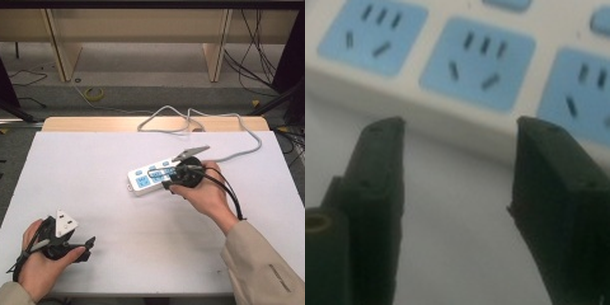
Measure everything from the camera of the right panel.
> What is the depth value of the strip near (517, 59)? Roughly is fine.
16 cm.
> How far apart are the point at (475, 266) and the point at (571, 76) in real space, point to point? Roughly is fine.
8 cm.
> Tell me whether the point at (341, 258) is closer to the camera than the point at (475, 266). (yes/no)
Yes.
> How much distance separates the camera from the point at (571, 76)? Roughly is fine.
15 cm.
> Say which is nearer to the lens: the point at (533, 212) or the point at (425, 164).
The point at (533, 212).
